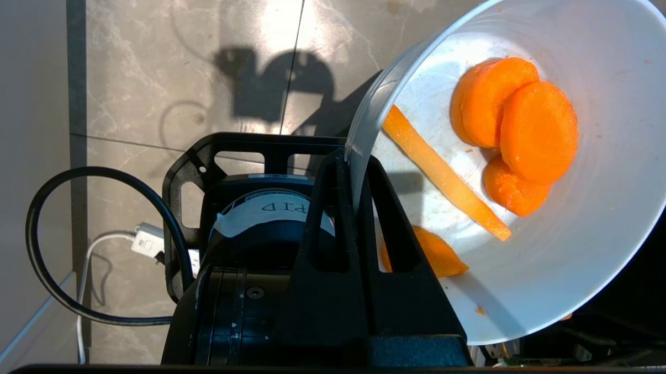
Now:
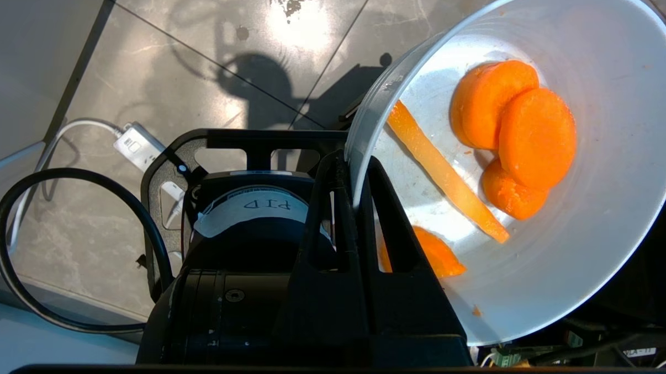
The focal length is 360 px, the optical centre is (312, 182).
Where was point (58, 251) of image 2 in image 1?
[126, 340]
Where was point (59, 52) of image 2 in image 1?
[50, 209]
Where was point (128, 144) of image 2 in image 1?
[142, 244]
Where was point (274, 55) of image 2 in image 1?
[234, 125]
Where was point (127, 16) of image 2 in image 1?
[100, 142]
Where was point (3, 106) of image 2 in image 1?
[19, 276]
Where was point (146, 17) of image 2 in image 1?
[115, 137]
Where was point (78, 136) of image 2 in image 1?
[104, 249]
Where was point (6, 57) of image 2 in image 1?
[2, 247]
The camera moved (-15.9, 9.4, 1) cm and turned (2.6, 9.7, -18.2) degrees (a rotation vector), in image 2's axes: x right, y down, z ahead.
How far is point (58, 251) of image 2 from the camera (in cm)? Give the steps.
Same point in image 1: (126, 340)
Lens distortion: small
Without the rotation = (126, 340) rotated by (-2.6, -9.7, 18.2) degrees = (-15, 294)
Disparity in x = -15 − 58 = -73 px
Pixels from centre = -15 − 312 = -327 px
Depth = (focal length × move right − pixels from centre × move ahead) ÷ disparity = (360 × (-15.9) − (-327) × 1) ÷ (-73) = (-5724 − (-327)) ÷ (-73) = -5397 ÷ (-73) = 73.9 cm
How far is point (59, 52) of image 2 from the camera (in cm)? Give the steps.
Same point in image 1: (50, 209)
Lens distortion: small
Without the rotation = (50, 209) rotated by (-2.6, -9.7, 18.2) degrees = (-53, 124)
Disparity in x = -53 − 59 = -112 px
Pixels from centre = -53 − 312 = -365 px
Depth = (focal length × move right − pixels from centre × move ahead) ÷ disparity = (360 × (-15.9) − (-365) × 1) ÷ (-112) = (-5724 − (-365)) ÷ (-112) = -5359 ÷ (-112) = 47.8 cm
